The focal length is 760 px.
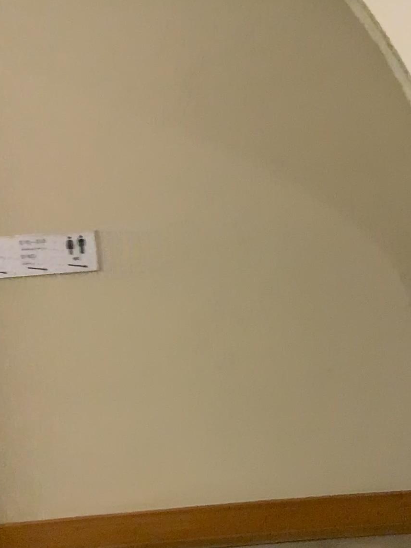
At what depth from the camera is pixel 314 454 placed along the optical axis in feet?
13.2

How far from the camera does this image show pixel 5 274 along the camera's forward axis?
4.09m

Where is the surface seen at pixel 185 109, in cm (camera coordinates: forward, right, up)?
(406, -10, 86)

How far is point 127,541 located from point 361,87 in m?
2.68

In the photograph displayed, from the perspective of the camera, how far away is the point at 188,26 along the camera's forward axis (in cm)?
406

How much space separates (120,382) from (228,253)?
2.94 feet

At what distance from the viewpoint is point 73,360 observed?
408 cm

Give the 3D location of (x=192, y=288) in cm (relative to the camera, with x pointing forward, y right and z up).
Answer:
(406, -7, -8)

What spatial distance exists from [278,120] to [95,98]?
0.96m

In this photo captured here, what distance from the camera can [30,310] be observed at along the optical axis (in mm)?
4094

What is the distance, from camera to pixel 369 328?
13.2 feet

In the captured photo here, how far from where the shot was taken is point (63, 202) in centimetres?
409

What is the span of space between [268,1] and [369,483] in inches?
102

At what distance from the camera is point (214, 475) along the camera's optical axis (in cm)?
405

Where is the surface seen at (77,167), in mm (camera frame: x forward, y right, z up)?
(4081, -666, 556)

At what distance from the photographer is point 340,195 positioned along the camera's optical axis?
402cm

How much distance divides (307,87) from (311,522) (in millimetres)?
2297
